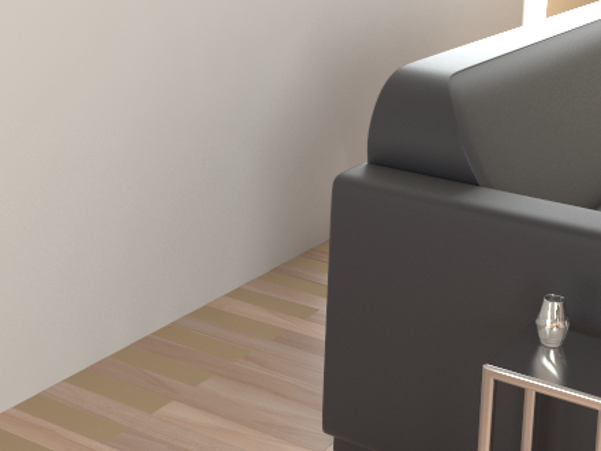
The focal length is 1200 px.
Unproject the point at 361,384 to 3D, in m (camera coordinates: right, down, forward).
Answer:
(0.13, 0.33, 2.69)

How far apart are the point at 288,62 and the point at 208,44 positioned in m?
0.44

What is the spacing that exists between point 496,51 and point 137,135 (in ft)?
3.12

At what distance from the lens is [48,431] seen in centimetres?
287

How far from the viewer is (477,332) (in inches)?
98.4

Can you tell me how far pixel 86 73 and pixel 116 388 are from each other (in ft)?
2.56

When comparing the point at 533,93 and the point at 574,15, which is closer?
the point at 533,93

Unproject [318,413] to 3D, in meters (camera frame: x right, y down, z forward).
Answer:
(0.04, 0.44, 3.01)

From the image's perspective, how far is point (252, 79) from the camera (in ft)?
11.6

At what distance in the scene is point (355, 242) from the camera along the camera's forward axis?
2.60m

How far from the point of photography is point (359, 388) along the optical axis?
2693 mm

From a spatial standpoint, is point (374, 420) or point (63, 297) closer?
point (374, 420)

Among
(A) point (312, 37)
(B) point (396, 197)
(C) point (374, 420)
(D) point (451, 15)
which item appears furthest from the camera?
(D) point (451, 15)

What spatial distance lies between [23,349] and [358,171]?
942 millimetres

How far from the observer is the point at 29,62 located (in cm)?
274

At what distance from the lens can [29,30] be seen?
2.72 meters

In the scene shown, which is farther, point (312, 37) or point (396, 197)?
point (312, 37)

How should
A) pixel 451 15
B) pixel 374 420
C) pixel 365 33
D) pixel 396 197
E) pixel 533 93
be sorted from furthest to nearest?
pixel 451 15 → pixel 365 33 → pixel 533 93 → pixel 374 420 → pixel 396 197

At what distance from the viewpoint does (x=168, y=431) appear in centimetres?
290

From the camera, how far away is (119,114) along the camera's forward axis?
306 centimetres

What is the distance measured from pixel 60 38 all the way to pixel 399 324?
1026 mm

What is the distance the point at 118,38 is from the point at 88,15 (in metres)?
0.14

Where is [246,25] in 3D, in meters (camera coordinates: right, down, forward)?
(-0.16, -0.58, 3.46)
